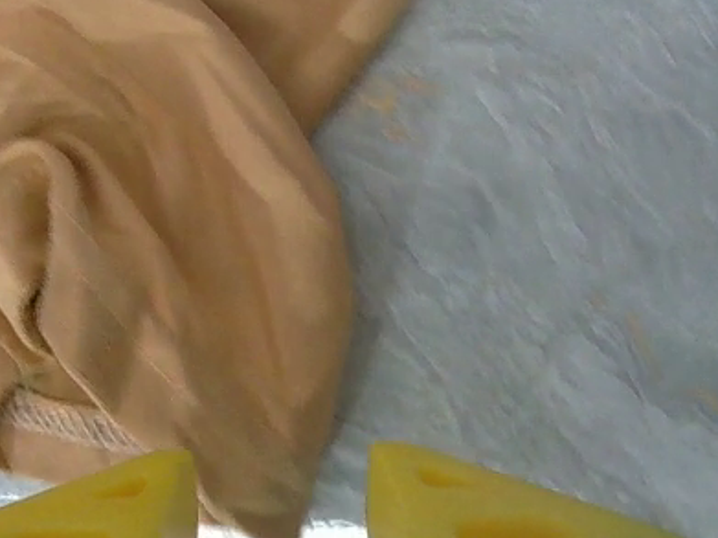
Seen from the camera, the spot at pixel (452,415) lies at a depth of 0.156 m.
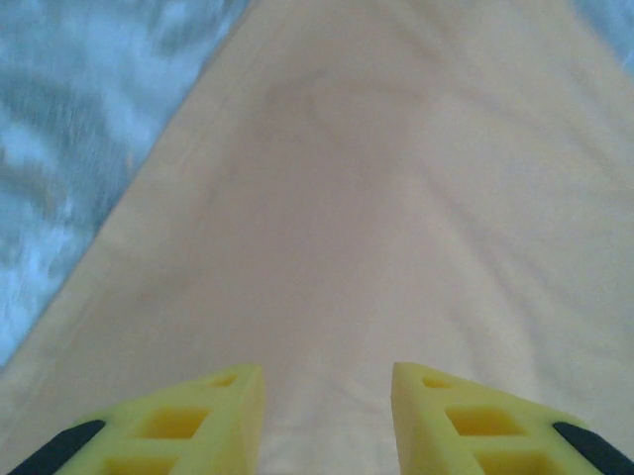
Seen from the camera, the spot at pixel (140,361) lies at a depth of 0.184 m.
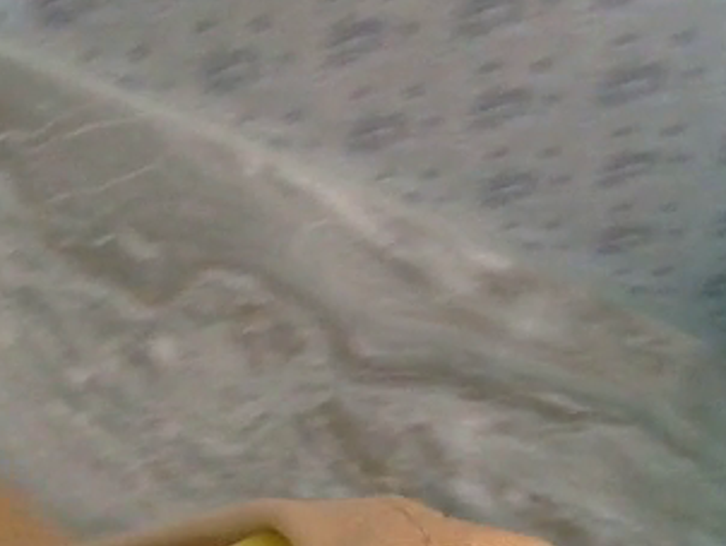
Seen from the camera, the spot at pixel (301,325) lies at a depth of 0.600 m.
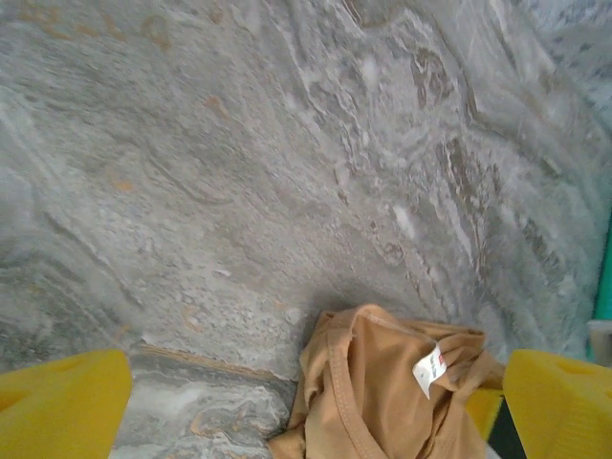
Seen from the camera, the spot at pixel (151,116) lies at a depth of 0.177 m.
